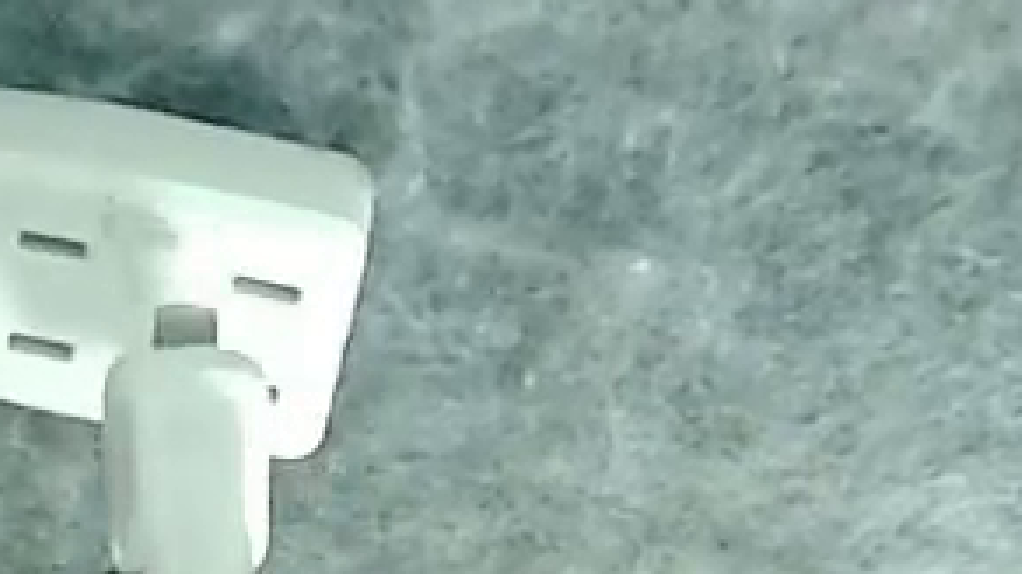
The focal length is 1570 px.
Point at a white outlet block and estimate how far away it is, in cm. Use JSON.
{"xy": [33, 222], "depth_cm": 16.0}
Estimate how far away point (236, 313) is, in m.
0.162
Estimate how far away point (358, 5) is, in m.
0.164
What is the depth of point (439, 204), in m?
0.173
